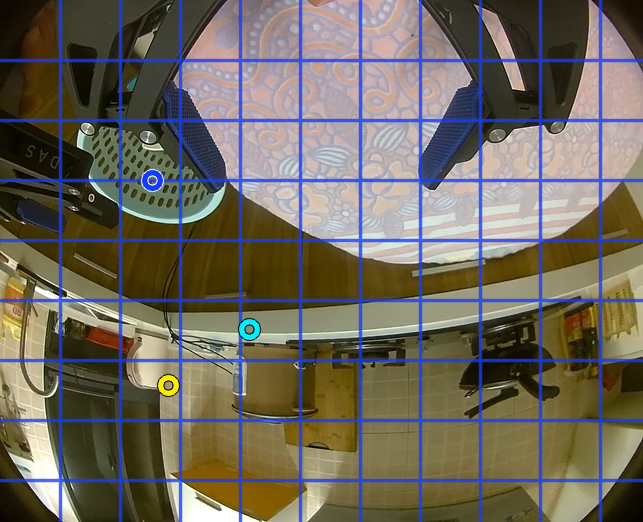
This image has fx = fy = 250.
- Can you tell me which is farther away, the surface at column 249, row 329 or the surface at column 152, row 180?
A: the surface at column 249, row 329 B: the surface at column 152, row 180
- A
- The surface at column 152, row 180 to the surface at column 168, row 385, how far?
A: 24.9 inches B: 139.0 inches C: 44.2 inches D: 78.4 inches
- C
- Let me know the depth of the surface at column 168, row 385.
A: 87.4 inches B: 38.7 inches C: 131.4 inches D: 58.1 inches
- B
